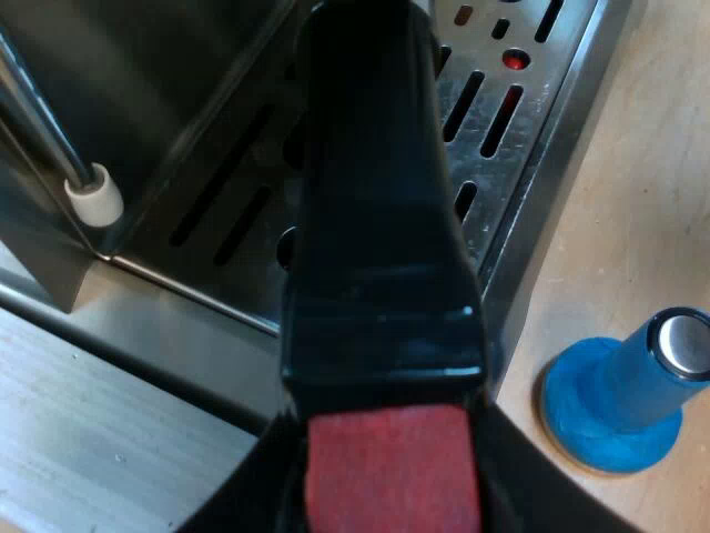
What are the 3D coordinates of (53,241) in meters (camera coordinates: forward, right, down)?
(0.206, -0.094, -0.013)

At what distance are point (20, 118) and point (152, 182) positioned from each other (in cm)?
6.9

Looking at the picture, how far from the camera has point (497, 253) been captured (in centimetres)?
22.9

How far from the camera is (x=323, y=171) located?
105 millimetres

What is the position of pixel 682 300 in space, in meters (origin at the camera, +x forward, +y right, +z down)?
(0.283, 0.133, 0.007)

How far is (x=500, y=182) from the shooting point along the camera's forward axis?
24.0 centimetres

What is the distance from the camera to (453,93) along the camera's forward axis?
258mm

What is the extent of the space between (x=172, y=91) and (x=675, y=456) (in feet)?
0.729

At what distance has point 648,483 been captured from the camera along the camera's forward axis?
0.247 metres

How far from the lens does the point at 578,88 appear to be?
10.36 inches

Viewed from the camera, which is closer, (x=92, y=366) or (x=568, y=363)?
(x=92, y=366)

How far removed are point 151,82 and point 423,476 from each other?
0.174 meters

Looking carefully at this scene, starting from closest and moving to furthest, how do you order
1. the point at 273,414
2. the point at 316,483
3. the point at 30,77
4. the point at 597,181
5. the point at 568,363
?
the point at 316,483 → the point at 273,414 → the point at 30,77 → the point at 568,363 → the point at 597,181

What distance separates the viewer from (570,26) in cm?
27.6

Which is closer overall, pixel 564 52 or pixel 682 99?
pixel 564 52

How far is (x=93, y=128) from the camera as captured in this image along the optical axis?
0.195m

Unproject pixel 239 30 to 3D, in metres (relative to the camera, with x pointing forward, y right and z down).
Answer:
(0.251, -0.046, -0.094)

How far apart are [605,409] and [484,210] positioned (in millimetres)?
80

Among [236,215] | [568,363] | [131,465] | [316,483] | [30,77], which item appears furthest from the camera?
[568,363]

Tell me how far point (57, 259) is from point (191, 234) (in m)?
0.042

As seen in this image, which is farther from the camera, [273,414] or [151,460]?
[151,460]

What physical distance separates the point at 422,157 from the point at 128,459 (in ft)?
0.443

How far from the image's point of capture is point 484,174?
24.1cm
